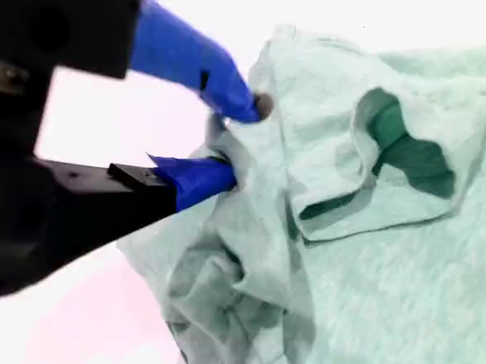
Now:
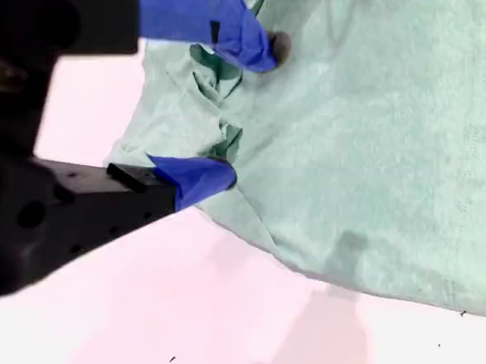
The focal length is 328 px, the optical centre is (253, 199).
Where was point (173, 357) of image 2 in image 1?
out of view
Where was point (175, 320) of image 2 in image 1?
out of view
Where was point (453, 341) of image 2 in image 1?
out of view
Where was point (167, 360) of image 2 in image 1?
out of view
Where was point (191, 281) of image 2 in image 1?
out of view
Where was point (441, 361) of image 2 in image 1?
out of view
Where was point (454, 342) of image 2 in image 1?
out of view
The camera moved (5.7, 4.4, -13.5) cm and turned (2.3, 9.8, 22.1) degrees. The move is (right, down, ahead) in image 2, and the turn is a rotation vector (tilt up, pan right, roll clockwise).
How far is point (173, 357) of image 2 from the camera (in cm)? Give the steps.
Match in image 1: out of view, so can't triangulate
Depth by eye ≈ 20.5 cm
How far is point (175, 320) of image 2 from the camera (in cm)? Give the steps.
Match in image 1: out of view, so can't triangulate
Depth by eye ≈ 21.0 cm
